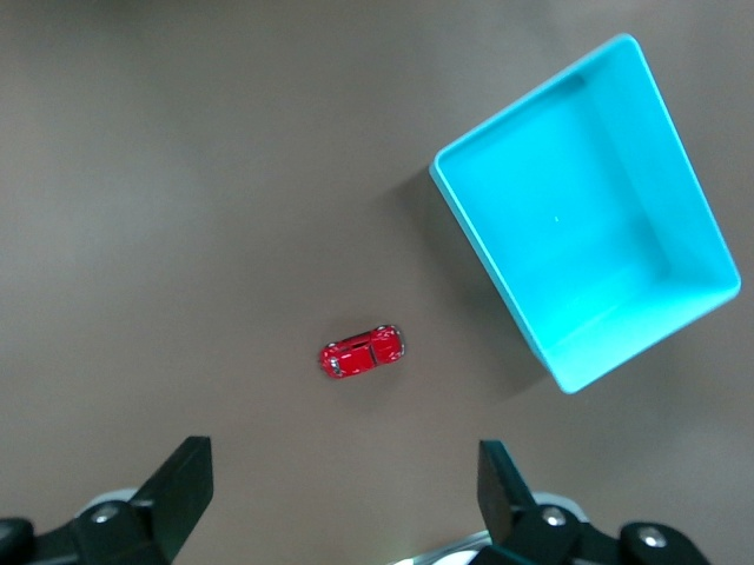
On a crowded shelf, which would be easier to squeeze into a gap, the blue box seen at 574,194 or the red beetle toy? the red beetle toy
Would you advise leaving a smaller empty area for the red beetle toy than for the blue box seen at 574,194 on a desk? yes
